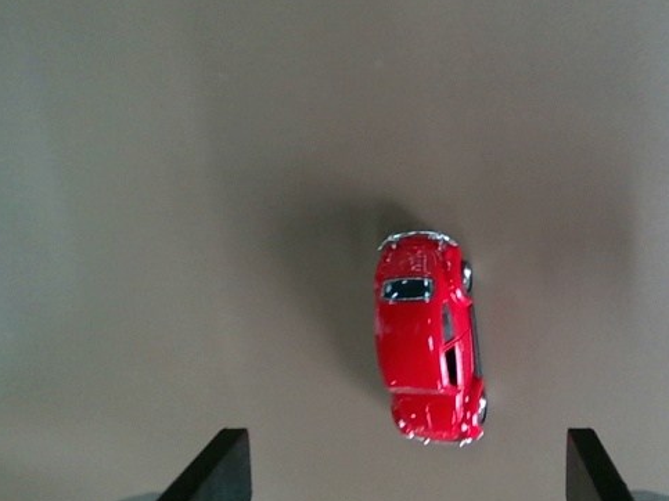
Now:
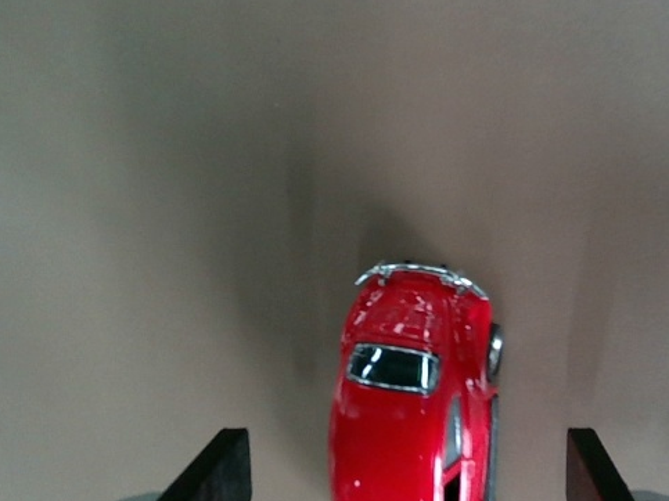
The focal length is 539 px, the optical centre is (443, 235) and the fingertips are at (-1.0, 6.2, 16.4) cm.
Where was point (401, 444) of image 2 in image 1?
[417, 331]
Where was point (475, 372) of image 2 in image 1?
[455, 288]
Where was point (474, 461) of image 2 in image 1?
[462, 341]
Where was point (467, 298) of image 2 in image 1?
[446, 246]
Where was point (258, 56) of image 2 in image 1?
[301, 122]
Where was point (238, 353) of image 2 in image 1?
[302, 310]
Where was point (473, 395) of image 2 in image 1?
[456, 301]
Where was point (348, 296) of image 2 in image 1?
[374, 258]
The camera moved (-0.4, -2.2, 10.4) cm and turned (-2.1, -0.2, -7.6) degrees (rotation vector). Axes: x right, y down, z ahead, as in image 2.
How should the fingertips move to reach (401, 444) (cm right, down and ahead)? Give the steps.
Same point in image 1: (417, 331)
Lens distortion: small
Corrected for the turn = (417, 331) rotated by (2.1, 0.2, 7.6) degrees = (408, 307)
Shift in y = 307 - 444 = -137 px
Pixels from centre = 307 - 235 = 72 px
Depth = (focal length * move down - pixels from centre * move ahead) / shift = (539 * (-2.2) - 72 * 10.4) / (-137) = (-1185.8 - 748.8) / (-137) = -1934.6 / (-137) = 14.1 cm
Right of the camera = (x - centre x) * depth / focal length = (401 - 443) * 14.1 / 539 = -1.1 cm
Down from the camera = (y - centre y) * depth / focal length = (444 - 235) * 14.1 / 539 = 5.5 cm
Offset = (right, down, depth) - fingertips = (-1.1, 5.5, 14.1) - (-1.0, 6.2, 16.4) = (-0.1, -0.7, -2.3) cm
Between the fingers? yes
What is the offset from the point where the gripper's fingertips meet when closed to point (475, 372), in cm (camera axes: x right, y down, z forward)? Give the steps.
Same point in image 1: (455, 288)
Lens distortion: small
Corrected for the turn = (455, 288) rotated by (2.1, 0.2, 7.6) degrees = (451, 269)
Shift in y = 269 - 372 = -103 px
Pixels from centre = 269 - 235 = 34 px
Depth = (focal length * move down - pixels from centre * move ahead) / shift = (539 * (-2.2) - 34 * 10.4) / (-103) = (-1185.8 - 353.6) / (-103) = -1539.4 / (-103) = 14.9 cm
Right of the camera = (x - centre x) * depth / focal length = (475 - 443) * 14.9 / 539 = 0.9 cm
Down from the camera = (y - centre y) * depth / focal length = (372 - 235) * 14.9 / 539 = 3.8 cm
Offset = (right, down, depth) - fingertips = (0.9, 3.8, 14.9) - (-1.0, 6.2, 16.4) = (1.9, -2.4, -1.5) cm
Between the fingers? no
